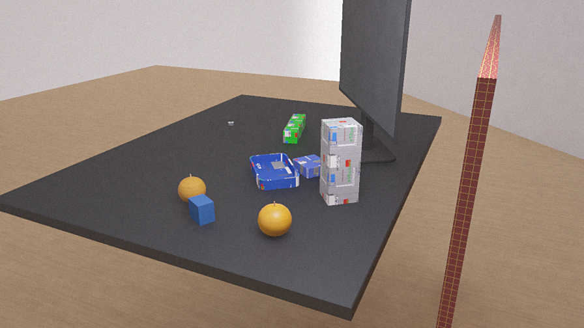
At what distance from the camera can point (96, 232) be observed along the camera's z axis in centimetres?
89.5

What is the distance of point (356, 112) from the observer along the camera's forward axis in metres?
1.715

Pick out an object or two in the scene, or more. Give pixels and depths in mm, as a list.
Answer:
- box (294, 129): 1389 mm
- block (201, 209): 900 mm
- monitor (375, 68): 1122 mm

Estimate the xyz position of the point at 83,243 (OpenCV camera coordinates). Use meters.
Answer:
(-1.059, 0.403, 2.160)

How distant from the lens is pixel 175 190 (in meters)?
1.069

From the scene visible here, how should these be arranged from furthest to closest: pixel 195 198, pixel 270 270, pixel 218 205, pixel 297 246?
pixel 218 205 → pixel 195 198 → pixel 297 246 → pixel 270 270

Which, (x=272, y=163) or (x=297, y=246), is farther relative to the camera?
(x=272, y=163)

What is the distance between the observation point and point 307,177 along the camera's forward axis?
3.710 feet

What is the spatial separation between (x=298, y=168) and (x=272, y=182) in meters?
0.125

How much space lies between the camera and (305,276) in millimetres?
750

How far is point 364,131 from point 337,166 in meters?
0.364

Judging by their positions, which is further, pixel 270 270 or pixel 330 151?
pixel 330 151

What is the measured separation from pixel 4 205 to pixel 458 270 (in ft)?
3.322

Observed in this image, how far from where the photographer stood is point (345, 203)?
1.000 meters

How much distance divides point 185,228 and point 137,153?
50.7cm

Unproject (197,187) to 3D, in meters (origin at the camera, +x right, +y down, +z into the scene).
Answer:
(-0.219, 0.053, 0.979)

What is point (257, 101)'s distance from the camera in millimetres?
1883

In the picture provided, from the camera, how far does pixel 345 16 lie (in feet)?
4.584
